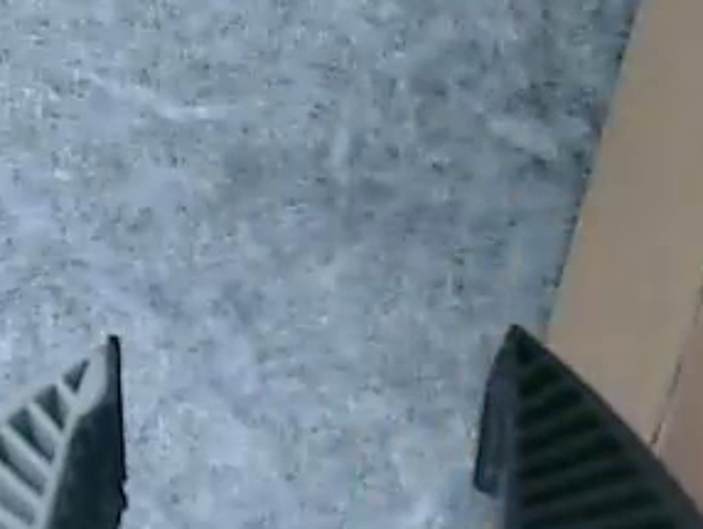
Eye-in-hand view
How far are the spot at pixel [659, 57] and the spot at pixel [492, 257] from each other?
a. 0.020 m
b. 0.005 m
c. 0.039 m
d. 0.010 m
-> c
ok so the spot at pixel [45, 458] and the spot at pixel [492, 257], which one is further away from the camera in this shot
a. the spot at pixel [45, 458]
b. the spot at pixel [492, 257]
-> b
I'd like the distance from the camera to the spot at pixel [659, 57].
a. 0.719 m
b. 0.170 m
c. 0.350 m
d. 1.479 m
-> b
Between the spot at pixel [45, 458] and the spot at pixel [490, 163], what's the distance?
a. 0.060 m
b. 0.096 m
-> b
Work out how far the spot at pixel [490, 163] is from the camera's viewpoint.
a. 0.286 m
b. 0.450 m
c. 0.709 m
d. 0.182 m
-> d
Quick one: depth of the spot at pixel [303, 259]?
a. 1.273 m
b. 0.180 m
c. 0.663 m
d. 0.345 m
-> b
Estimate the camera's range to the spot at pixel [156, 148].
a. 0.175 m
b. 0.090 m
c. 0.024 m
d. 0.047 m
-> a
